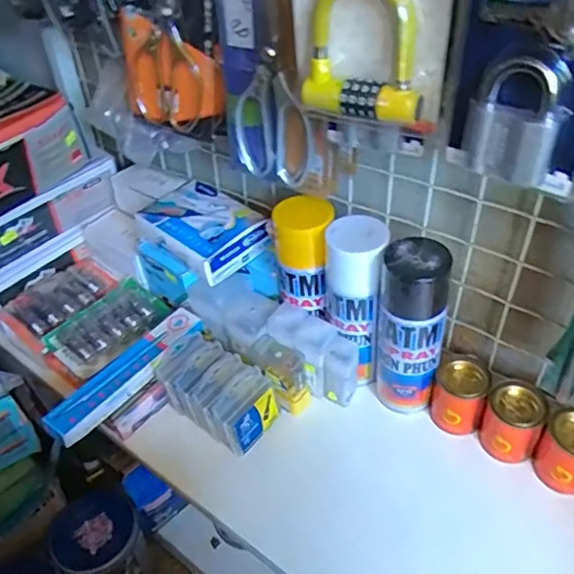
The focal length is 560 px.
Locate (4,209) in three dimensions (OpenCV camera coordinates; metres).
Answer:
(-0.343, -0.095, 0.677)

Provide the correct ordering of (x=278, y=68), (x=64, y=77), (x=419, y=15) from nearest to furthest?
(x=419, y=15)
(x=278, y=68)
(x=64, y=77)

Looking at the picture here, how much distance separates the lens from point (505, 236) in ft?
1.792

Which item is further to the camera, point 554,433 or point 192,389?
point 192,389

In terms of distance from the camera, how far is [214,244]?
24.82 inches

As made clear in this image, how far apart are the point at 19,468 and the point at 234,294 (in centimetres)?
34.6

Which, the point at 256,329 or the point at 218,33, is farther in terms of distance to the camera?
the point at 256,329

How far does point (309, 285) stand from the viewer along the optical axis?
60.5cm

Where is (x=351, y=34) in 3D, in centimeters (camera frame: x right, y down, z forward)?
(4.4, -17.2, 37.9)

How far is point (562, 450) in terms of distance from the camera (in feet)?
1.719

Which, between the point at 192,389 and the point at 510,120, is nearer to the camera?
the point at 510,120

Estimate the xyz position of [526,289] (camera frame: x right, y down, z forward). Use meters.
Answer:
(0.238, 0.003, 0.552)

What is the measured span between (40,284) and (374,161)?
0.468 m

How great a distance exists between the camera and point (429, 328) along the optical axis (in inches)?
20.91

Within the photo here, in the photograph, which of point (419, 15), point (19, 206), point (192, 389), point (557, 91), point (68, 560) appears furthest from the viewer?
point (68, 560)

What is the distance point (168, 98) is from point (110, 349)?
298 millimetres

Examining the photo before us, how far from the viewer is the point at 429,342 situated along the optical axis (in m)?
0.545

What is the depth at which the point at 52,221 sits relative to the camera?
2.439ft

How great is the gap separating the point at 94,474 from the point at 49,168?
46.1 centimetres

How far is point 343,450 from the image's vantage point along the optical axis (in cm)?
62.4

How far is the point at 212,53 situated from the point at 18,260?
0.374 m

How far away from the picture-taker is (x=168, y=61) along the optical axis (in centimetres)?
59.2

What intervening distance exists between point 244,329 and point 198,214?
159 millimetres
